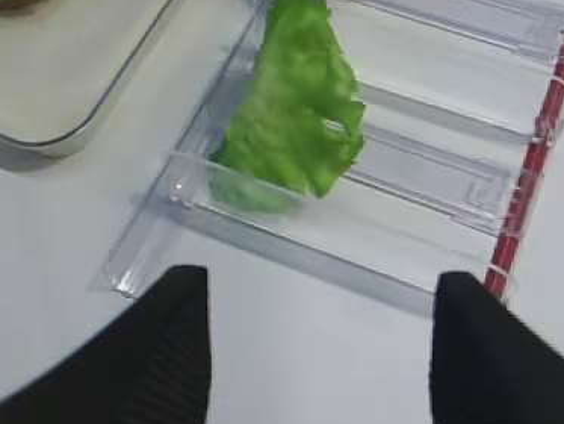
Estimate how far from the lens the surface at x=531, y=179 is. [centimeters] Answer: about 38.6 cm
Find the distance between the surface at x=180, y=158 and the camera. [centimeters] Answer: about 40.3 cm
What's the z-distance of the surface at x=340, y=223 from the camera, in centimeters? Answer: about 38.3 cm
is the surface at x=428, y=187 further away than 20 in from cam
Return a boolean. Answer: false
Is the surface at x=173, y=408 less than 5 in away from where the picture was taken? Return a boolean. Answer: true
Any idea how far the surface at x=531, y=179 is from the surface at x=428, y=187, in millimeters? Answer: about 55 mm
